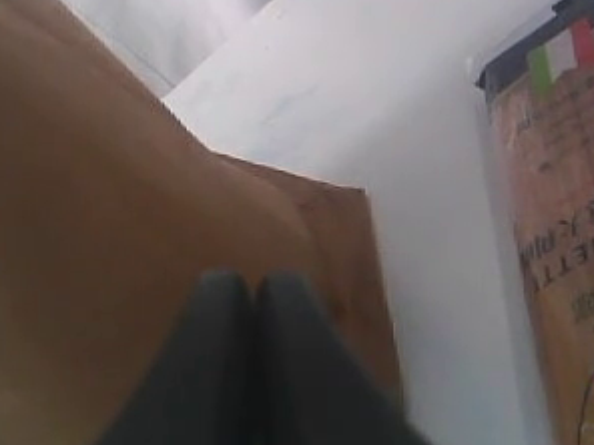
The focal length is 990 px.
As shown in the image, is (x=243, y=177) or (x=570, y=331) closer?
(x=570, y=331)

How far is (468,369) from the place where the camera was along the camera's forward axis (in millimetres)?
408

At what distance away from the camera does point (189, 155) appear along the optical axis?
1.370 ft

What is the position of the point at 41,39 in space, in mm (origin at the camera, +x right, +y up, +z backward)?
(-96, 68, -362)

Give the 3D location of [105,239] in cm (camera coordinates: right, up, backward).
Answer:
(-7.0, -0.6, -36.1)

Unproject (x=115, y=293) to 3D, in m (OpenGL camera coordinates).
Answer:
(-0.066, -0.026, -0.362)

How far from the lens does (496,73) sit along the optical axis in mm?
488

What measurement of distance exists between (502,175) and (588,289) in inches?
3.68

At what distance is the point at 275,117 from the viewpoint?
2.236 ft

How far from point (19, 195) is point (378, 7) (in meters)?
0.387

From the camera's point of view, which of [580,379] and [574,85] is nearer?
[580,379]

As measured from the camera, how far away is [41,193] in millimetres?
341

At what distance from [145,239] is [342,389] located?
0.948 ft

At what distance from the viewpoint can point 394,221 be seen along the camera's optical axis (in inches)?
19.82

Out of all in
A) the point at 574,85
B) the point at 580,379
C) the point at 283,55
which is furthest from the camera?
the point at 283,55

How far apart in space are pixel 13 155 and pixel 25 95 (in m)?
0.022

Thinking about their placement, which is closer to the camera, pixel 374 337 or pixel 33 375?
pixel 33 375

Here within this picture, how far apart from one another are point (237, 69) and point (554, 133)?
0.412 metres

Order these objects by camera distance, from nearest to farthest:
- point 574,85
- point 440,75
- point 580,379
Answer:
point 580,379 < point 574,85 < point 440,75

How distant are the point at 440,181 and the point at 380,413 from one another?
41.2cm

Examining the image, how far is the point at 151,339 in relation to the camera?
1.220ft

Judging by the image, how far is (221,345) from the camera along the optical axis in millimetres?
97

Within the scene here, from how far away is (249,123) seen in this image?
2.327 ft
